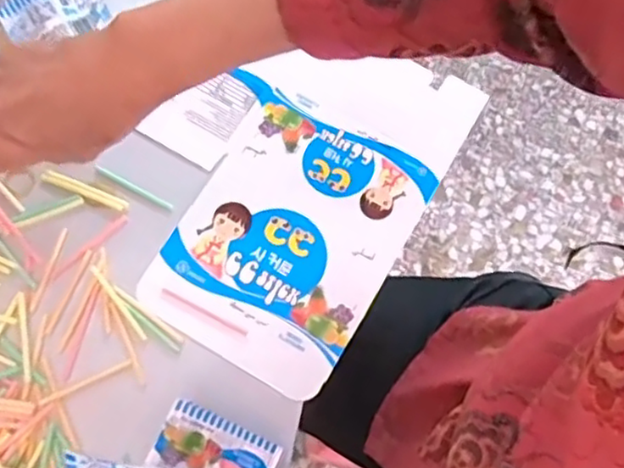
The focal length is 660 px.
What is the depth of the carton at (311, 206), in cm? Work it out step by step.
Edge pixels: (408, 61), (233, 365)
True span ~ 24.1 cm
Apparent span = sqrt((408 - 233)**2 + (365 - 61)**2) = 351 px
Distance from the camera = focal length * true span / apparent span = 660 * 24.1 / 351 = 45.3 cm
